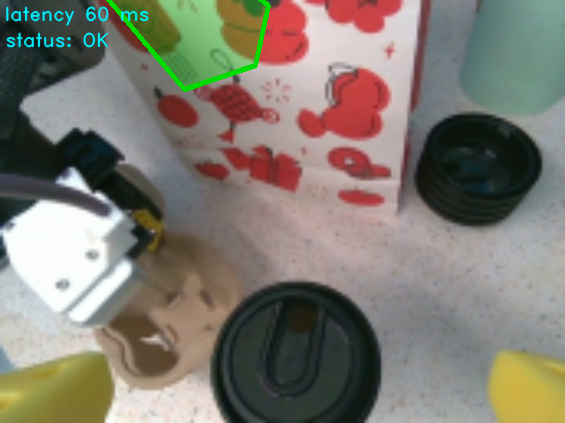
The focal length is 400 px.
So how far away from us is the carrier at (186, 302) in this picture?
Around 12.3 inches.
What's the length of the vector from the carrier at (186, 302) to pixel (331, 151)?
I'd say 6.4 inches.
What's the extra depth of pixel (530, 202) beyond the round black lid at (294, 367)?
About 5.9 inches further away.
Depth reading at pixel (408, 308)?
The depth is 12.4 inches.
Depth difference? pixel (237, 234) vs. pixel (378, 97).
by 5.2 inches
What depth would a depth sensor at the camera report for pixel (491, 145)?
Roughly 13.1 inches from the viewpoint.
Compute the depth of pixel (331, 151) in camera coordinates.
That's 11.9 inches.
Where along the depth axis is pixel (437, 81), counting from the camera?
17.2 inches.
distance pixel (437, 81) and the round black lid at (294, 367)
I'd say 14.5 inches.
